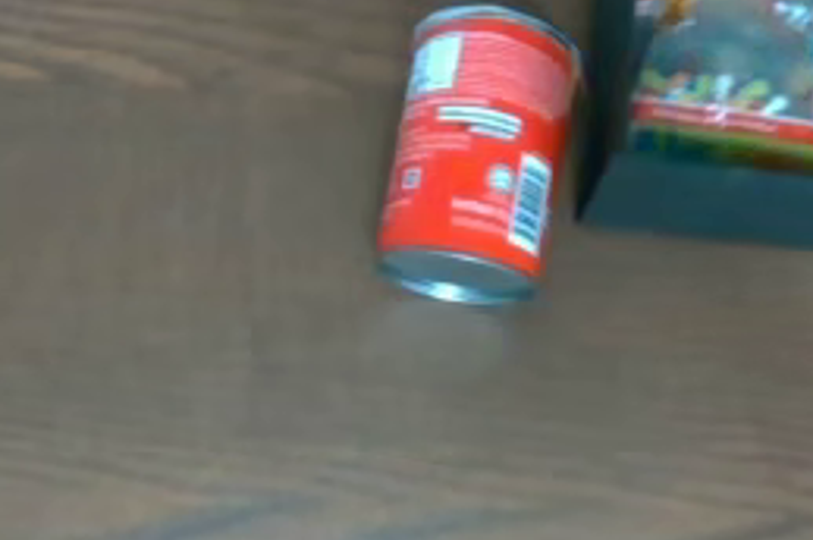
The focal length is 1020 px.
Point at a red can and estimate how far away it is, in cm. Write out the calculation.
Location: (491, 95)
Edge pixels: (399, 140), (560, 169)
Size in the image = √((560 - 399)² + (169 - 140)²) = 164 px
Actual size ≈ 6.4 cm
Distance from the camera = focal length × actual size / size in the image = 1020 × 6.4 / 164 = 39.8 cm
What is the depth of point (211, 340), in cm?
44.4
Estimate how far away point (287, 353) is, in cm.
44.5
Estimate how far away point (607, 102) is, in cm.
42.3
